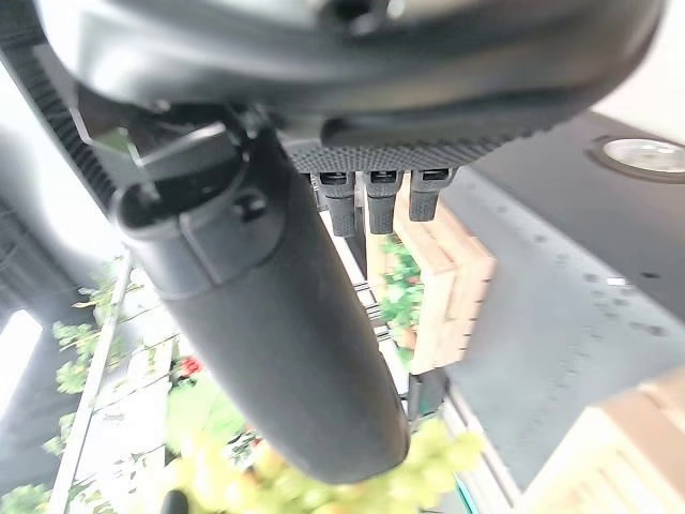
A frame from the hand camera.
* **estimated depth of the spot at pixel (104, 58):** 4.3 centimetres
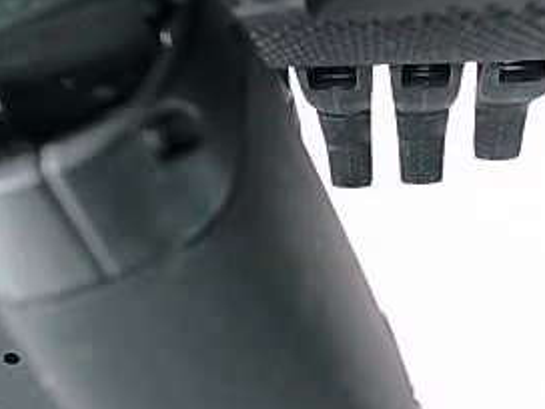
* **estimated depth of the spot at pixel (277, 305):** 6.3 centimetres
